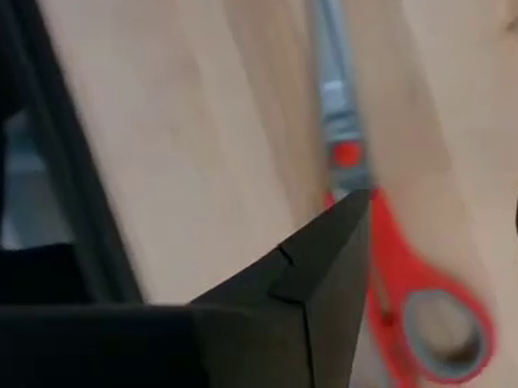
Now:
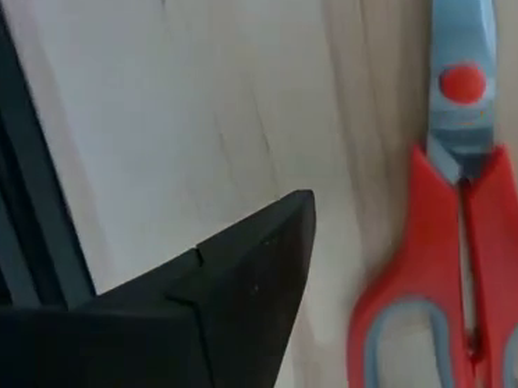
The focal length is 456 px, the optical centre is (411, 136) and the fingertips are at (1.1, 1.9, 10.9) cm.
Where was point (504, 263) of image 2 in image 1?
[389, 254]
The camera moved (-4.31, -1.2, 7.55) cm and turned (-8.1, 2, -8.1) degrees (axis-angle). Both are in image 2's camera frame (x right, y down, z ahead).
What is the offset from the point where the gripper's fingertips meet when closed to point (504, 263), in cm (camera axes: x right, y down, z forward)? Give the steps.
Match in image 1: (389, 254)
Lens distortion: small
With the camera's turn undone = (389, 254) rotated by (8.1, -2, 8.1) degrees = (362, 182)
Shift in x = 362 - 504 = -142 px
Pixels from centre = 362 - 411 = -49 px
Depth = (focal length * move right - pixels from centre * move ahead) / shift = (456 * (-4.31) - (-49) * 7.55) / (-142) = (-1965.36 - (-369.95)) / (-142) = -1595.41 / (-142) = 11.2 cm
Right of the camera = (x - centre x) * depth / focal length = (504 - 411) * 11.2 / 456 = 2.3 cm
Down from the camera = (y - centre y) * depth / focal length = (263 - 136) * 11.2 / 456 = 3.1 cm
Offset = (right, down, depth) - fingertips = (2.3, 3.1, 11.2) - (1.1, 1.9, 10.9) = (1.2, 1.2, 0.3) cm
Would the fingertips close on that exact spot? maybe
